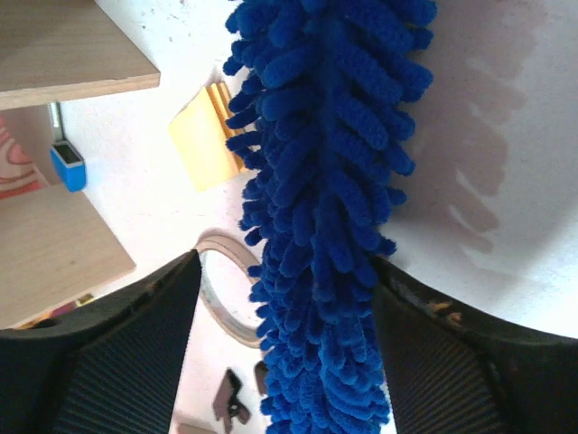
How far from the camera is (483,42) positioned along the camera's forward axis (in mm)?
115

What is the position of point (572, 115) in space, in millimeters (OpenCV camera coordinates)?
(86, -32, 107)

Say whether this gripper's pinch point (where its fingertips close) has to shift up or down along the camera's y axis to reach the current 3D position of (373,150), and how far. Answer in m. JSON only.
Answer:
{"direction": "up", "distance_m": 0.040}

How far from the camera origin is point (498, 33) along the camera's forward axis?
0.365 ft

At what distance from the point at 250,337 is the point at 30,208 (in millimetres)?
317

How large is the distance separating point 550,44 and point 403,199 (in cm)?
6.6

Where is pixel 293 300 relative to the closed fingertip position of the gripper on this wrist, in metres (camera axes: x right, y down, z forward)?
(0.004, 0.016, 0.002)

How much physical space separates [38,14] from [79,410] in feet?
0.86

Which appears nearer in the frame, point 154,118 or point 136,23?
point 136,23

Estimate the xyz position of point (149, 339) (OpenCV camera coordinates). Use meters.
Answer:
(-0.037, 0.032, 0.095)

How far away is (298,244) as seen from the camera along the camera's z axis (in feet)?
0.45

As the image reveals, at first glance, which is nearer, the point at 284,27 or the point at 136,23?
the point at 284,27

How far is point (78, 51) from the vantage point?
22.1 centimetres

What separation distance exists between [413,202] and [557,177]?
51 mm

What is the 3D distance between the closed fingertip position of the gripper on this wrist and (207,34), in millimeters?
136

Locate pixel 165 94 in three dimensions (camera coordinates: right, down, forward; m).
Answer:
(-0.084, -0.087, 0.245)

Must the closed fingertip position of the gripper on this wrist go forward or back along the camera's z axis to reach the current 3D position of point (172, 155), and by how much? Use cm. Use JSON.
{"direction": "forward", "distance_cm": 11.9}

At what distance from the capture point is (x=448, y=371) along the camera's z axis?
0.254ft

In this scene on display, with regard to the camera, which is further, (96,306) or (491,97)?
(491,97)

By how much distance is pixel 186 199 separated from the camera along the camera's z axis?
0.920 feet

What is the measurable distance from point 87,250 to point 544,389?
1.459 feet

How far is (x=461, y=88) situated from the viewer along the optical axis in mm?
124

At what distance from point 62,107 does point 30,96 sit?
22.7 centimetres

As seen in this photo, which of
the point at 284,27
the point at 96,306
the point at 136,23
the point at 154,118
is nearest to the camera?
the point at 96,306

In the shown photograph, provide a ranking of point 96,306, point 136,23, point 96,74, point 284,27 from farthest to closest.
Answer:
point 136,23 > point 96,74 > point 284,27 > point 96,306

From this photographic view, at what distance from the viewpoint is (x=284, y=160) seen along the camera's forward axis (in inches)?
4.94

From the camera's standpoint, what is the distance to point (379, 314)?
0.431 feet
